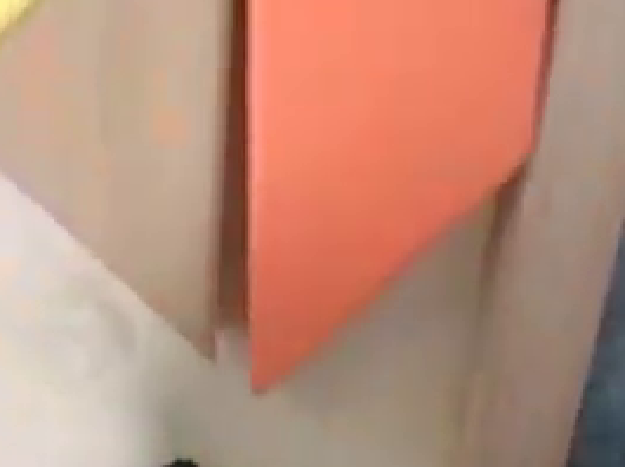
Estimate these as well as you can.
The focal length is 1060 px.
### Give me the range from the camera to the spot at 409,69.
Approximately 9.1 cm

### How far is the spot at 300,170 located from the spot at 432,135?
Approximately 1.2 cm

### Report the depth value at the spot at 300,170.
Approximately 9.3 cm

### distance camera the spot at 258,258
Approximately 9.7 cm

### Please tell me the depth of the spot at 432,135 as seen from the camera.
Approximately 9.3 cm

### From the viewpoint of this shot, is the spot at 199,246 under 20 cm away? Answer yes or no.
Yes

### Depth reading at the spot at 95,354?
Approximately 10.8 cm

